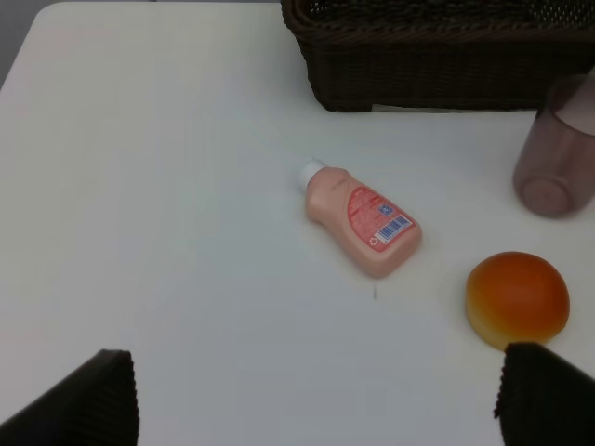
Of the dark brown basket and the bun, which has the smaller depth? Reply in plain English. Answer: Looks like the bun.
How wide is the pink bottle from the gripper's point of view, in inches? Reply in plain English. Answer: Around 1.8 inches, I'd say.
Give the depth of the pink bottle relative to the camera. I need it in inches. Reply in plain English. Answer: That's 16.1 inches.
What distance separates the bun at pixel x=517, y=293 from the pink bottle at pixel x=373, y=229, in inches? Reply in plain English. Answer: Somewhere around 4.1 inches.
